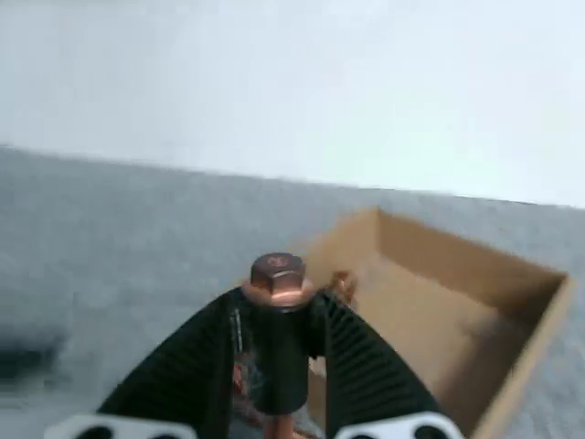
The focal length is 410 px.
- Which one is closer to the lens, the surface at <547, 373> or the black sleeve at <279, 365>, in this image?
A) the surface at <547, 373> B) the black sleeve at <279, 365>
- B
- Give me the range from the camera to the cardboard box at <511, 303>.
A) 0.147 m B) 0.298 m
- B
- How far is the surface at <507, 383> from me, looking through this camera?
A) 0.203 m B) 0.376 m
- A
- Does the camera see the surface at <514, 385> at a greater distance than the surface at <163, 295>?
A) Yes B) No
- B
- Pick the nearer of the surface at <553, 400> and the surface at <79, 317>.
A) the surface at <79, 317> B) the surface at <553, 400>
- B
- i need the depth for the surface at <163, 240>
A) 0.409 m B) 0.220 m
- A
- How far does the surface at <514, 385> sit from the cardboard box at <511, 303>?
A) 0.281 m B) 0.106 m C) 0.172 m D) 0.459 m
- B
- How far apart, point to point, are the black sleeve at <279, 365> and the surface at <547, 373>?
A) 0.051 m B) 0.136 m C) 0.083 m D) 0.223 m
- D
